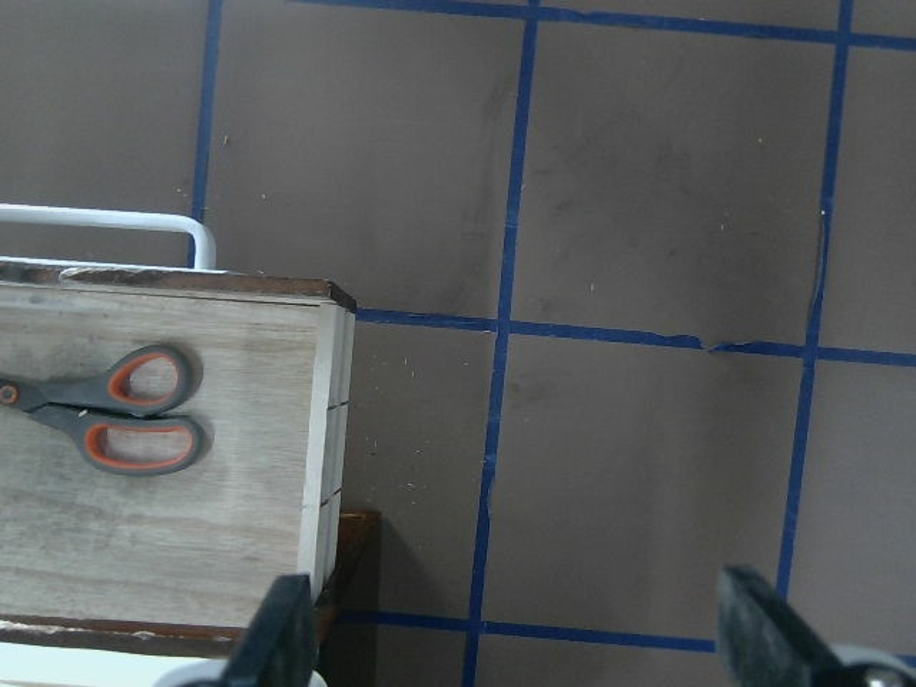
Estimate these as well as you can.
The up/down move of the end effector in its own frame that lines it up with the white handle is 11.0 cm up.
With respect to the gripper tips, the lateral displacement of the scissors at 122,440 is 21.7 cm left.
For the fingers to line up with the white handle, the hand should shift 24.2 cm left.
The forward offset of the white handle from the gripper's fingertips along the approach axis is 23.4 cm.
The distance between the lens and the scissors at 122,440 is 39.7 cm.
